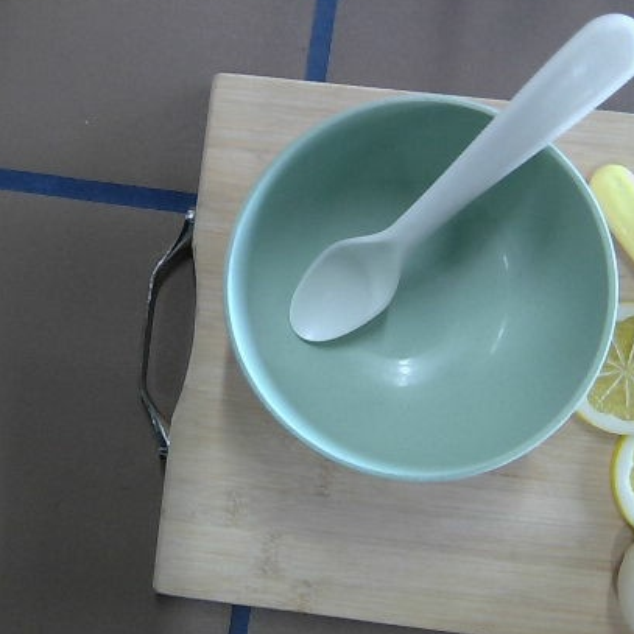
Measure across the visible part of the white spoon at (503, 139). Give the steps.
Physical size ≈ 16.1 cm
Endpoints: (296, 333), (633, 19)
Size in pixels = √((633 − 296)² + (333 − 19)²) = 461 px
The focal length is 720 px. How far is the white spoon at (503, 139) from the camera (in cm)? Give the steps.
Depth = focal length × physical size ÷ size in pixels = 720 × 16.1 ÷ 461 = 25.1 cm
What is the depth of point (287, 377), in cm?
28.1
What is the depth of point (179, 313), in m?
0.343
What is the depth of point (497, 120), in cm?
24.5
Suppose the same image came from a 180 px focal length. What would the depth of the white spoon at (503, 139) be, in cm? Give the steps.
Depth = focal length × physical size ÷ size in pixels = 180 × 16.1 ÷ 461 = 6.3 cm
